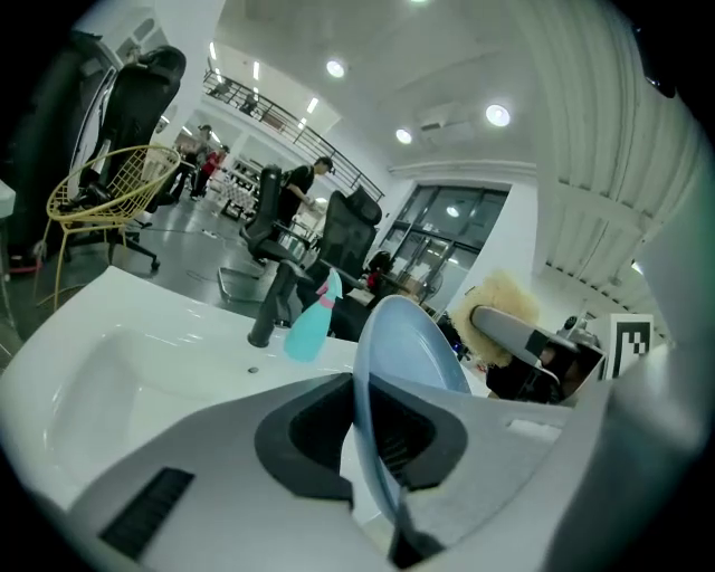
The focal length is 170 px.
Judging from the image, how far is point (344,297) from point (468,155) in cm?
Approximately 555 centimetres.

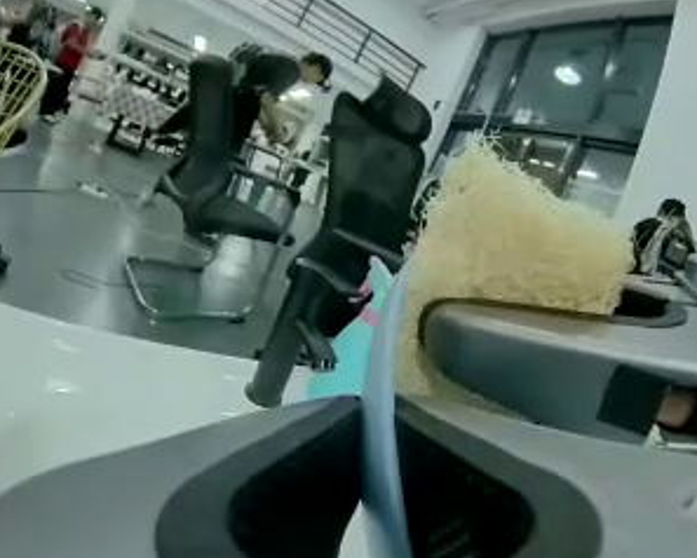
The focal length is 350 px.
Judging from the image, how far is point (501,144) from point (576,36) in cm?
Approximately 198 centimetres.

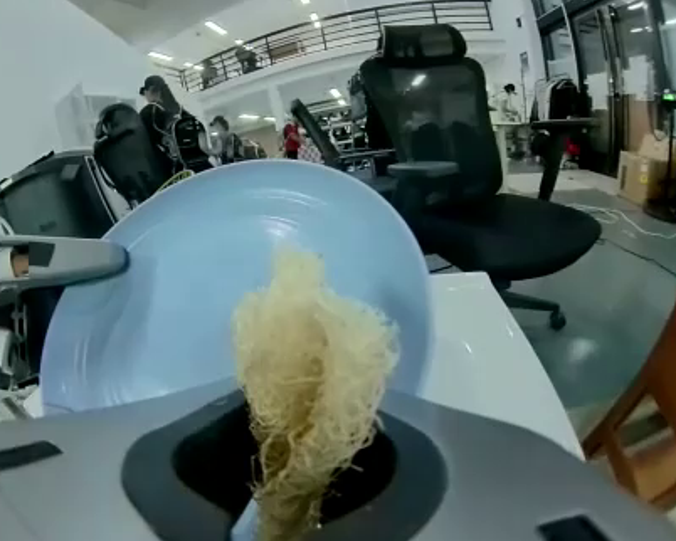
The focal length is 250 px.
Judging from the image, how far is point (335,153) from point (89,236) in cm?
Approximately 139 centimetres.

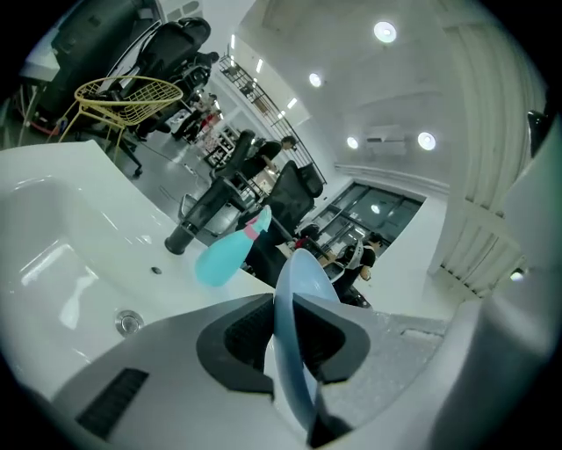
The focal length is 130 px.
Judging from the image, how far is point (283,221) from point (301,218) in cm?
Approximately 23 centimetres.

